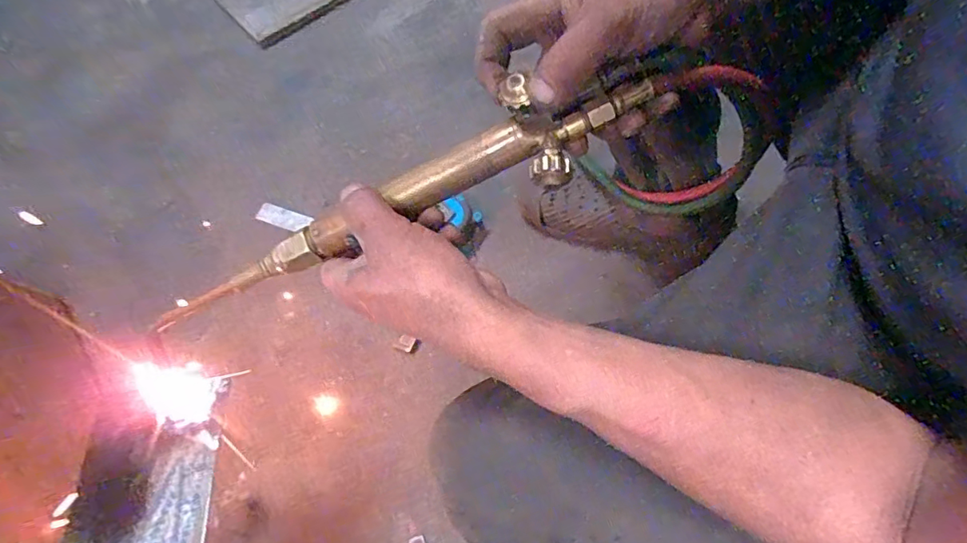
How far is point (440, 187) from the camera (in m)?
0.31
